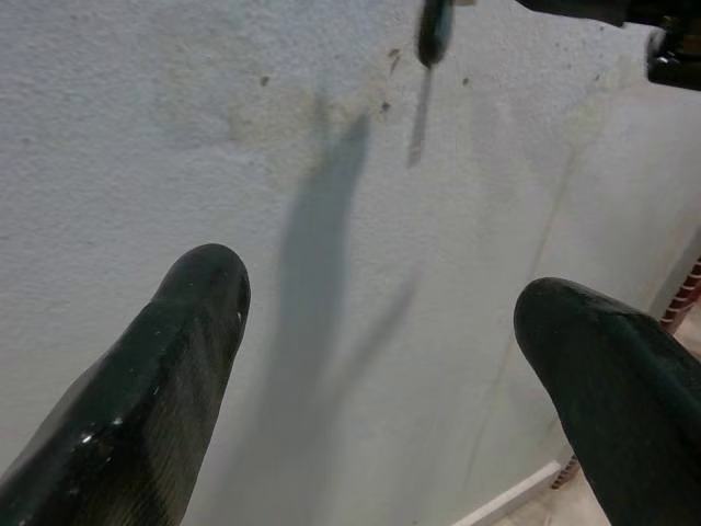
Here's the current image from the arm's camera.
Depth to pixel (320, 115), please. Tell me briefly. Roughly 22.4 centimetres.
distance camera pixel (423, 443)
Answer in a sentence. It's 50.1 centimetres away.
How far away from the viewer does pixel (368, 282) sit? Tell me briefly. 31.2 centimetres or so.
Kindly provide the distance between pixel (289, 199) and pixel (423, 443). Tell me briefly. About 36.6 centimetres apart.
